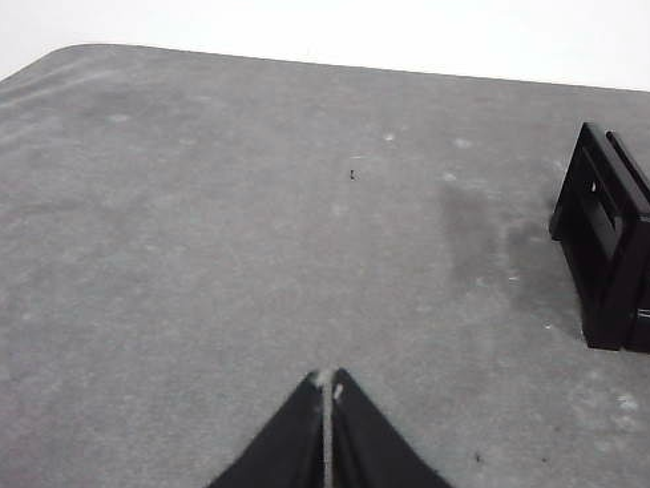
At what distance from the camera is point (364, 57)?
28.02 inches

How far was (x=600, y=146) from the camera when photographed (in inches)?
13.38

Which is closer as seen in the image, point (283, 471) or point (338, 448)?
point (283, 471)

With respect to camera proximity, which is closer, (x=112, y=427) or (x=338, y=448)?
(x=338, y=448)

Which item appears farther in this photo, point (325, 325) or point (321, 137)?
point (321, 137)

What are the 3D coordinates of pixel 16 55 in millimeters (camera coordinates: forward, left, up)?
(743, 376, 231)

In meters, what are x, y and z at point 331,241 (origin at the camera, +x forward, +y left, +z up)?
(0.389, -0.004, 0.002)

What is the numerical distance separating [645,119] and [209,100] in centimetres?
44.0

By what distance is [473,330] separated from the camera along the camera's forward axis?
324 mm

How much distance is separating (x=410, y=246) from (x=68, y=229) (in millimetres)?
217

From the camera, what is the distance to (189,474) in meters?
0.240

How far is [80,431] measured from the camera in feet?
0.835

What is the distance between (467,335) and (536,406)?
0.171ft

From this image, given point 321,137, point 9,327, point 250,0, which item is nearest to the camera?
point 9,327

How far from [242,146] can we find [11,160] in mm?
174

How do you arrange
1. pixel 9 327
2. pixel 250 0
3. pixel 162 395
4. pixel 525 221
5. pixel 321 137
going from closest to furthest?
1. pixel 162 395
2. pixel 9 327
3. pixel 525 221
4. pixel 321 137
5. pixel 250 0

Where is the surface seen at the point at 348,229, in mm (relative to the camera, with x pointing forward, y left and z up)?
(403, -16, 10)

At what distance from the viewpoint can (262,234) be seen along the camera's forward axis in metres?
0.392

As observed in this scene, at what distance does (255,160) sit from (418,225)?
14.9 centimetres

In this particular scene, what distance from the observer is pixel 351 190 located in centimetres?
45.0

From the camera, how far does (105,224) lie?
39.0cm

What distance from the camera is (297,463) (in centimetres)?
8.6

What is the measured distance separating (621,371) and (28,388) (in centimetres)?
28.3
